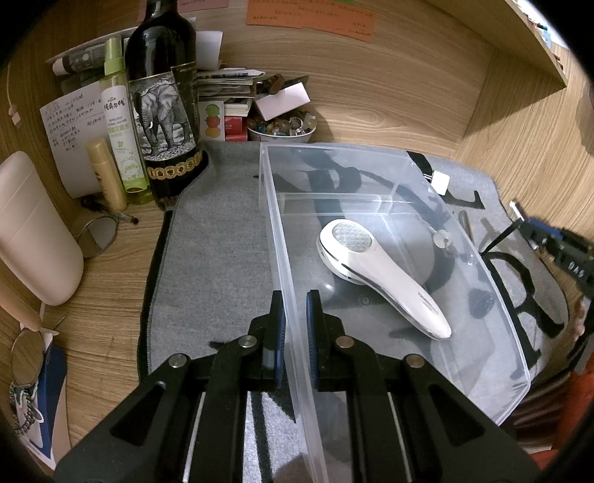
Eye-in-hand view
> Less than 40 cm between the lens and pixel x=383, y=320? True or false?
true
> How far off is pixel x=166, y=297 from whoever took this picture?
16 cm
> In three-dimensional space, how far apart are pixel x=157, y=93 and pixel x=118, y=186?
14 cm
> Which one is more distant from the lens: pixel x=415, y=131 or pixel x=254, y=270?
pixel x=415, y=131
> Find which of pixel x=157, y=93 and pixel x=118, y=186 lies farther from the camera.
pixel x=118, y=186
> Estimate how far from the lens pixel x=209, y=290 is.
17 cm
